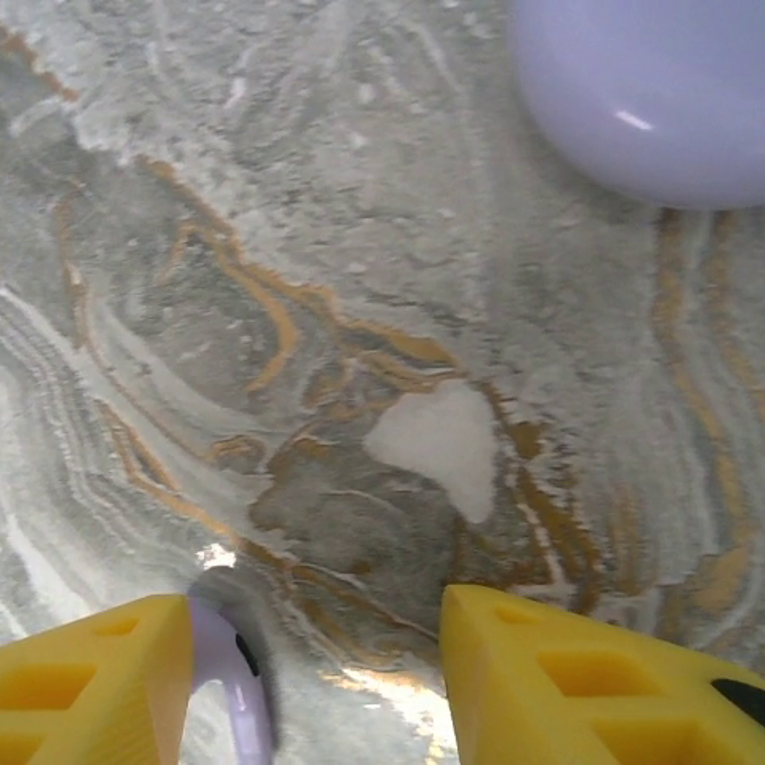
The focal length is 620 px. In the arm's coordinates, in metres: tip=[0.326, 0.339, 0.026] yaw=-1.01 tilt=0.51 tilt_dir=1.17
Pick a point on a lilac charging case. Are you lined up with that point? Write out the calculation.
Lilac charging case: at (665, 96)
Where the gripper would land: (331, 597)
Error right in the picture: about 0.044 m
Error up in the picture: about 0.067 m
Picture right, in the arm's axes = (cos(yaw), sin(yaw)) = (cos(-1.01), sin(-1.01)) = (0.532, -0.847)
Picture up, in the arm's axes = (-sin(yaw), cos(yaw)) = (0.847, 0.532)
Move = error right * picture right + error up * picture up = 0.044 * (0.532, -0.847) + 0.067 * (0.847, 0.532) = (0.080, -0.002) m
Goal = tip + move = (0.326, 0.339) + (0.080, -0.002) = (0.406, 0.337) m
Distance to move = sqrt(0.080^2 + (-0.002)^2) = 0.080 m
Lined up (within 0.02 m)? 0.080 >= 0.02, so no
